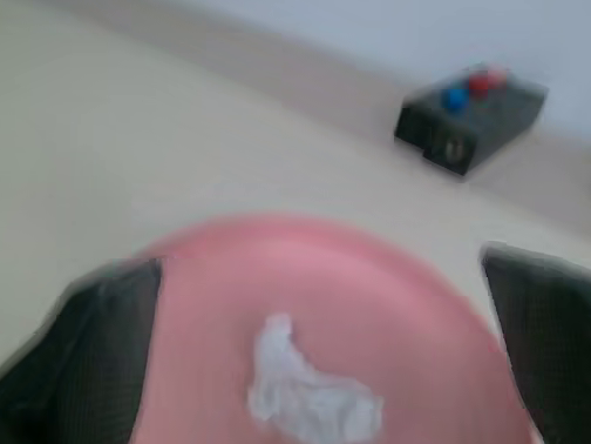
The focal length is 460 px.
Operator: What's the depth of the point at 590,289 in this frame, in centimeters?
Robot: 7.1 centimeters.
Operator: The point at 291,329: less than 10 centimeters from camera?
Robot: No.
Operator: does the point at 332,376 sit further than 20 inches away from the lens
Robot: No.
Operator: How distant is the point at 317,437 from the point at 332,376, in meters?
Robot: 0.033 meters.
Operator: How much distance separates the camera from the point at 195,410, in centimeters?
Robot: 19.6 centimeters.
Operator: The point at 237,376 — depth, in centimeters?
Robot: 21.5 centimeters.
